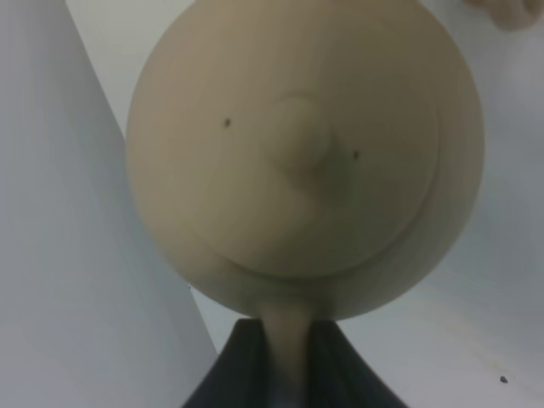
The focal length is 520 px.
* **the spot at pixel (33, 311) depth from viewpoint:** 0.334 metres.
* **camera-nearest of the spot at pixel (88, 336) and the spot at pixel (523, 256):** The spot at pixel (523, 256).
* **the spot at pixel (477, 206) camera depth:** 0.197 metres.
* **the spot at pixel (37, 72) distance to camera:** 0.329 metres.
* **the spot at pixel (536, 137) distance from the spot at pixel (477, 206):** 0.035 metres.
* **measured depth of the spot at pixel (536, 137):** 0.173 metres.
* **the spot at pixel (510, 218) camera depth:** 0.190 metres.
